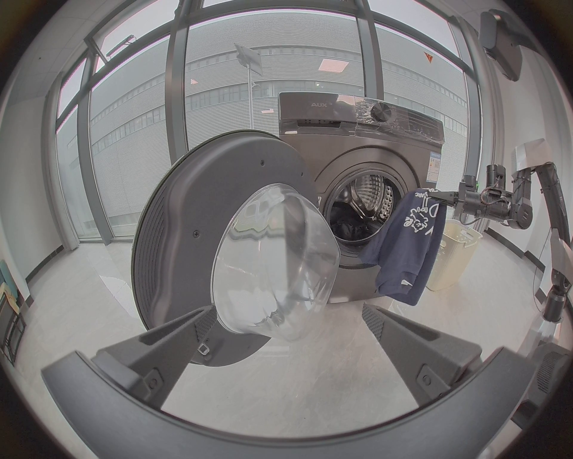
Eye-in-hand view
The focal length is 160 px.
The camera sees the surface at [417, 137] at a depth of 35.9 cm.
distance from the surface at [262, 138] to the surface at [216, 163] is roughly 8.7 cm
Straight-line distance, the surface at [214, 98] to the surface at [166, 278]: 137.6 cm.
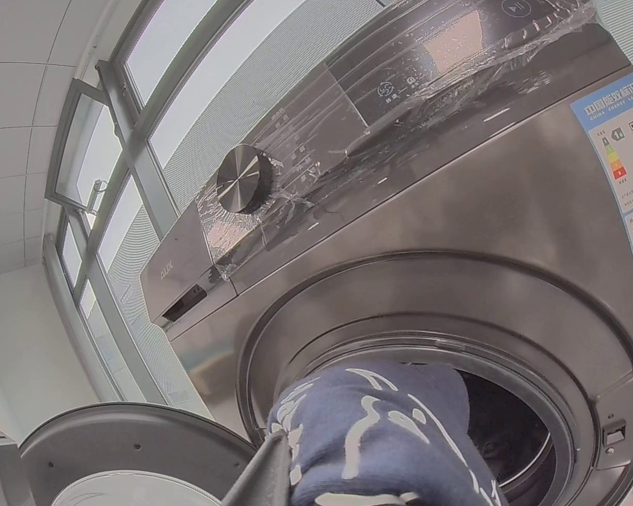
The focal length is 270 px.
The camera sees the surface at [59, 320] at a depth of 252.8 cm.
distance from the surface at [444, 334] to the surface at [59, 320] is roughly 424.9 cm
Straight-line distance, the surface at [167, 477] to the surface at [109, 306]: 270.4 cm.
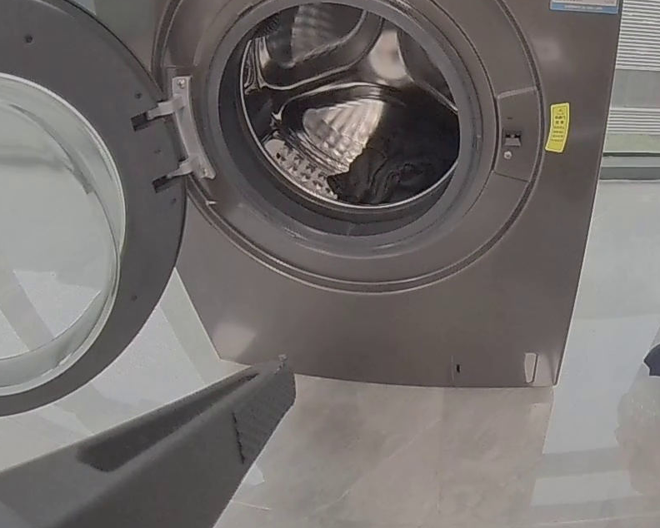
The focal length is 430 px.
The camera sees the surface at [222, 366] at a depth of 85.1 cm.
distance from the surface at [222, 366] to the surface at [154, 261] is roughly 35.0 cm
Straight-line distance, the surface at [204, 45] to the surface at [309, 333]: 43.8 cm.
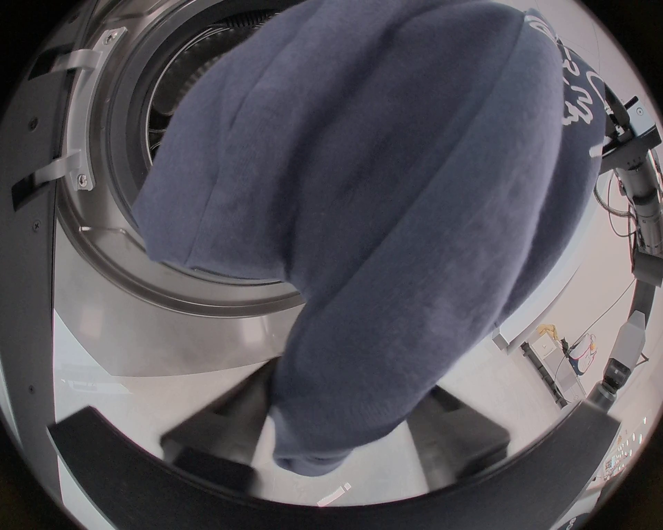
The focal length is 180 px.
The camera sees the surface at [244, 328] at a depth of 27.3 cm.
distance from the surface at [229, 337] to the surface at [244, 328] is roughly 3.4 cm
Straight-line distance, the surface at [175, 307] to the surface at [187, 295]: 2.4 cm.
